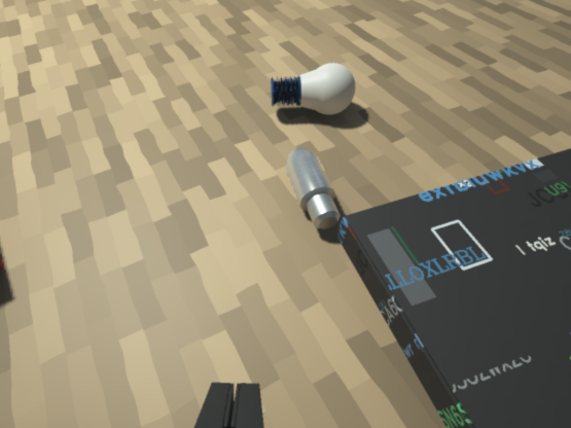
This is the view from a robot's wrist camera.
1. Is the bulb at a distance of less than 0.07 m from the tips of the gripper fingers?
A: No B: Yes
A
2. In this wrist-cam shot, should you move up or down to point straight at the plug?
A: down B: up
B
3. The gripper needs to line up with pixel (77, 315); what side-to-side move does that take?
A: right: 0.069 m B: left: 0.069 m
B
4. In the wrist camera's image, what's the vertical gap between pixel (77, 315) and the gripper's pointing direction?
up: 0.013 m
